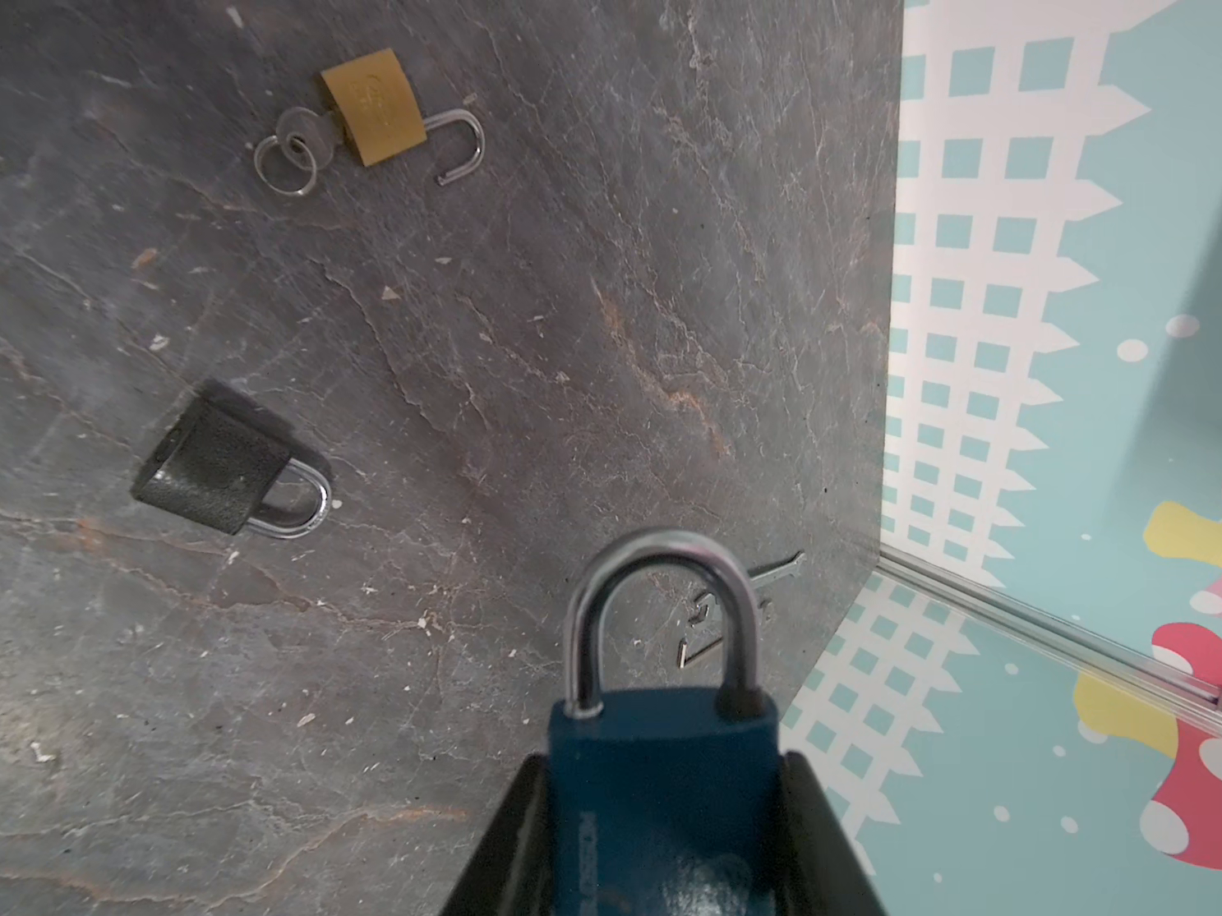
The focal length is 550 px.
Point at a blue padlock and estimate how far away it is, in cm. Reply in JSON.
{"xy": [669, 761], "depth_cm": 8.3}
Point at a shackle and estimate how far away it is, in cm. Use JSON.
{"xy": [657, 545], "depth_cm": 8.9}
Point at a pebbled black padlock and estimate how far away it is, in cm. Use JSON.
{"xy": [214, 467], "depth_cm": 16.7}
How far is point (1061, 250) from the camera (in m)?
0.47
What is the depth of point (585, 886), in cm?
8.4
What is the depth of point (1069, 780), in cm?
62.9
